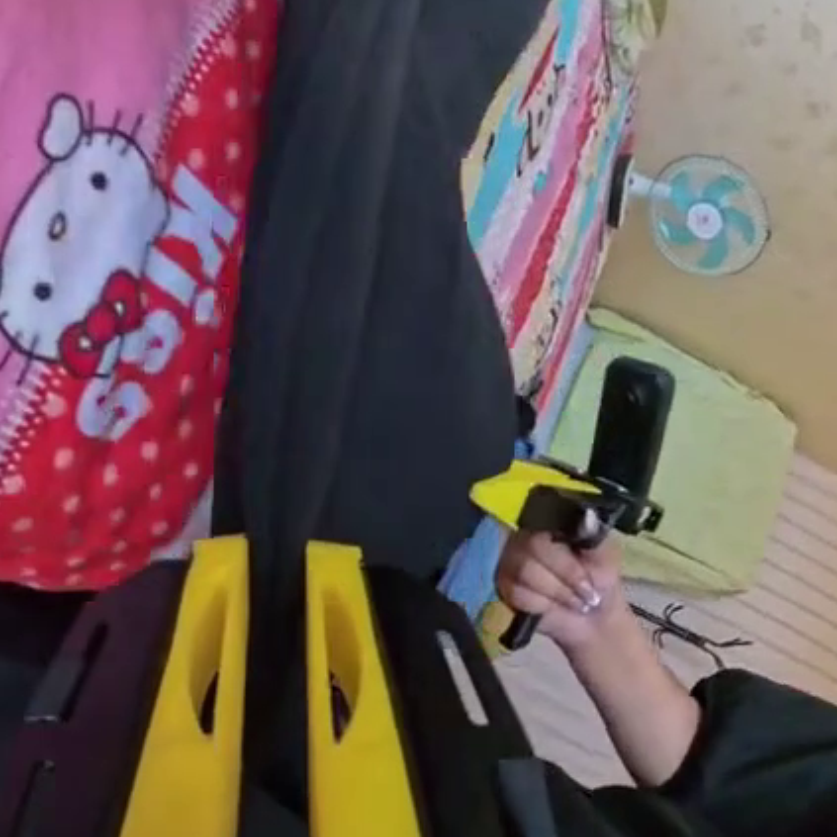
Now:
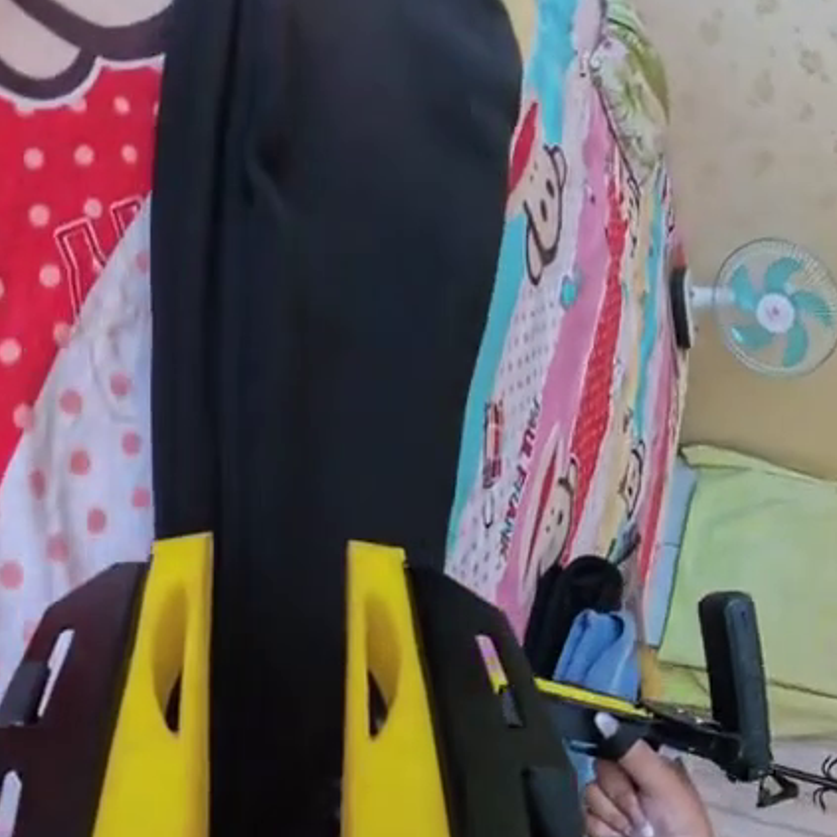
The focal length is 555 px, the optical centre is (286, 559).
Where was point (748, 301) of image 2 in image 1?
[682, 203]
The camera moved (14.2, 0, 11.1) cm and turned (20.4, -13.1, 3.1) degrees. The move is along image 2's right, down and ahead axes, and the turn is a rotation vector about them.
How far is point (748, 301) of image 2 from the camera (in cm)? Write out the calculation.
Match in image 1: (682, 203)
Lens distortion: too large to triangulate
Depth ≈ 92.2 cm
